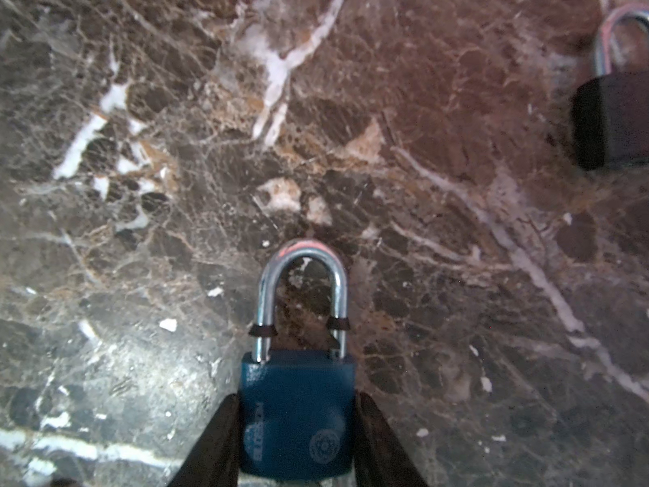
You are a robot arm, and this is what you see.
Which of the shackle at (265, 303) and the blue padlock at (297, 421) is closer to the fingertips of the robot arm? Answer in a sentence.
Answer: From the fingertips, the nearer of the shackle at (265, 303) and the blue padlock at (297, 421) is the blue padlock.
